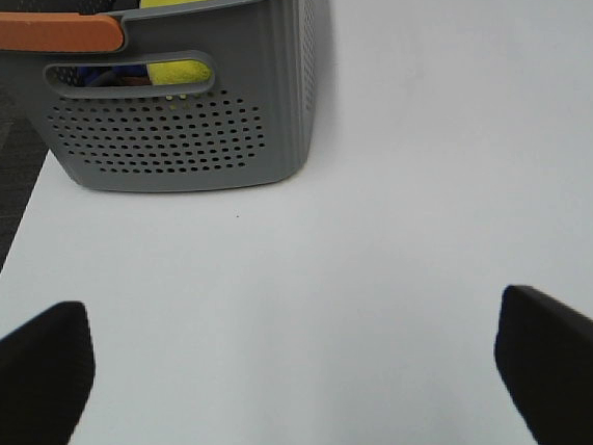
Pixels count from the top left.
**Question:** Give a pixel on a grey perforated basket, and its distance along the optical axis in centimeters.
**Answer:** (x=182, y=124), 39.0 cm

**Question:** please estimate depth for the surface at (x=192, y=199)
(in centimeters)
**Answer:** 46.0

